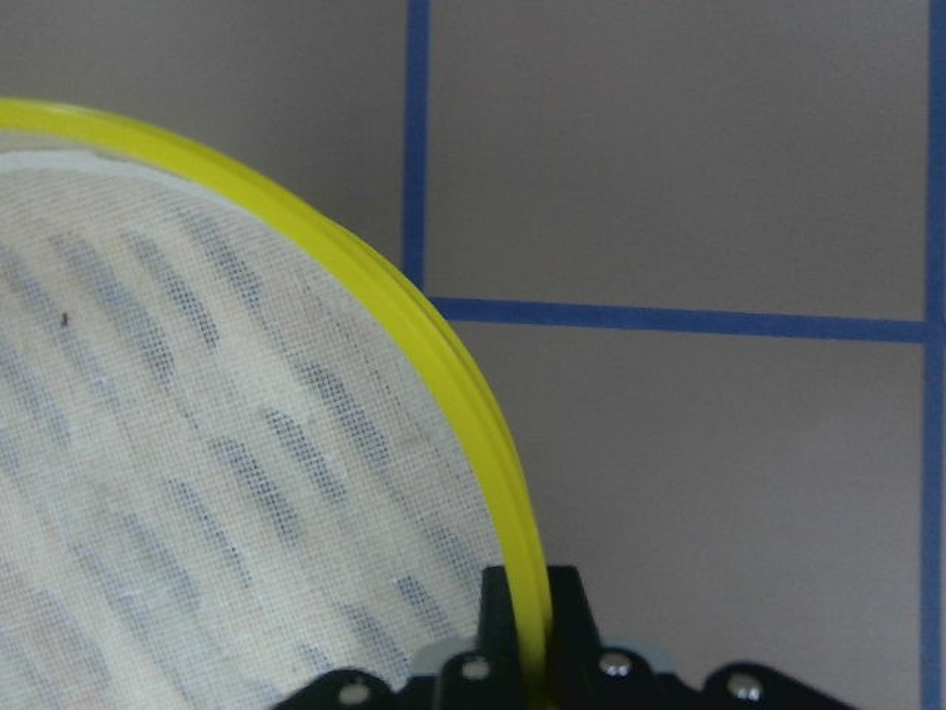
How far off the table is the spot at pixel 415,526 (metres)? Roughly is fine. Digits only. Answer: 0.14
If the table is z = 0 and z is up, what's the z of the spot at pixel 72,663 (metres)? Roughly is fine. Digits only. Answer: 0.13
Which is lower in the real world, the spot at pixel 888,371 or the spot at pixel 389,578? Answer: spot at pixel 888,371
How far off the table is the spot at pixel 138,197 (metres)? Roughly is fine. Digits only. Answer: 0.15
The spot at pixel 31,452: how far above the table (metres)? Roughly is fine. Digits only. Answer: 0.13
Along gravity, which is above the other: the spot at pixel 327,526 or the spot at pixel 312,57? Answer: spot at pixel 327,526
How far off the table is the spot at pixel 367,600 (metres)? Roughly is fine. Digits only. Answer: 0.14
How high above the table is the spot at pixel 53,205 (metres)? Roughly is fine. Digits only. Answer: 0.15
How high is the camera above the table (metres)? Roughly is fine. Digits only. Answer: 0.30
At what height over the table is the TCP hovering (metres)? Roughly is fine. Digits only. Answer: 0.14
